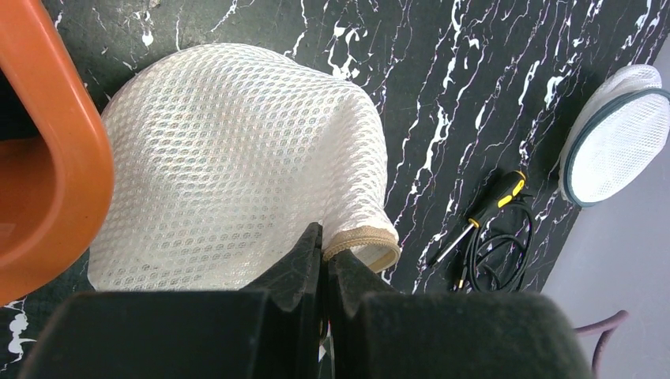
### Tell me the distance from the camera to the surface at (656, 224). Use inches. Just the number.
21.0

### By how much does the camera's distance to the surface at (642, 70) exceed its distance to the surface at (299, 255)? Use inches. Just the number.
12.2

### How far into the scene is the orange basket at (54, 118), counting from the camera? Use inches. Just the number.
4.1

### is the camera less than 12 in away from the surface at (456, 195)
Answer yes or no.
No.

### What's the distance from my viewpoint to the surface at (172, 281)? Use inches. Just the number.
7.2

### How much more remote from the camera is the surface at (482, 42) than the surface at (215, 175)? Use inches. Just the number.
5.9

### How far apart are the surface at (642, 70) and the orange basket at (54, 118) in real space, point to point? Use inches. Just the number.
23.0

